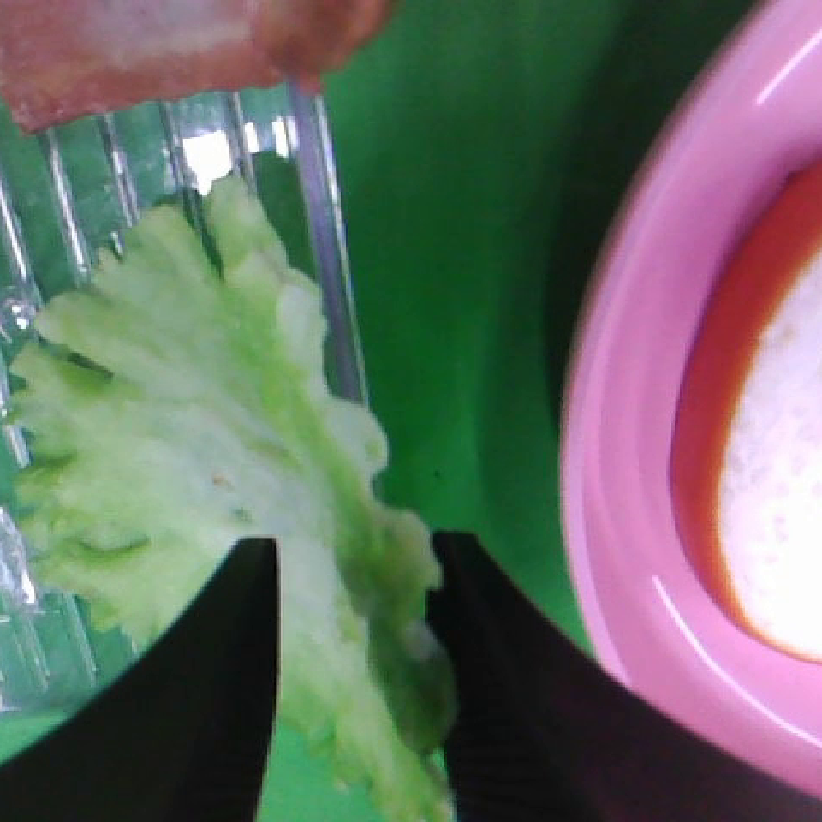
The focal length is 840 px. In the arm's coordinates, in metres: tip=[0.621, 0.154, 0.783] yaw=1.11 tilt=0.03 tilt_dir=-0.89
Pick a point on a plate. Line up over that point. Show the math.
Plate: at (802, 81)
Spot straight below the gripper: (346, 437)
Error right in the picture ≈ 0.069 m
Error up in the picture ≈ 0.069 m
Picture right, in the arm's axes = (cos(yaw), sin(yaw)) = (cos(1.11), sin(1.11)) = (0.445, 0.896)
Picture up, in the arm's axes = (-sin(yaw), cos(yaw)) = (-0.896, 0.445)
Move = error right * picture right + error up * picture up = 0.069 * (0.445, 0.896) + 0.069 * (-0.896, 0.445) = (-0.031, 0.093) m
New position = tip + move = (0.621, 0.154) + (-0.031, 0.093) = (0.590, 0.247) m
Length of the move = sqrt((-0.031)^2 + 0.093^2) = 0.098 m
Lined up already (within 0.02 m)? 0.098 >= 0.02, so no
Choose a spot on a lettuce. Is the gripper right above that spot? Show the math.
Lettuce: at (177, 410)
Spot straight below the gripper: (346, 437)
Error right in the picture ≈ -0.031 m
Error up in the picture ≈ 0.010 m
Picture right, in the arm's axes = (cos(yaw), sin(yaw)) = (cos(1.11), sin(1.11)) = (0.445, 0.896)
Picture up, in the arm's axes = (-sin(yaw), cos(yaw)) = (-0.896, 0.445)
Move = error right * picture right + error up * picture up = -0.031 * (0.445, 0.896) + 0.010 * (-0.896, 0.445) = (-0.023, -0.023) m
New position = tip + move = (0.621, 0.154) + (-0.023, -0.023) = (0.598, 0.131) m
Length of the move = sqrt((-0.023)^2 + (-0.023)^2) = 0.033 m
Lined up (within 0.02 m)? 0.033 >= 0.02, so no
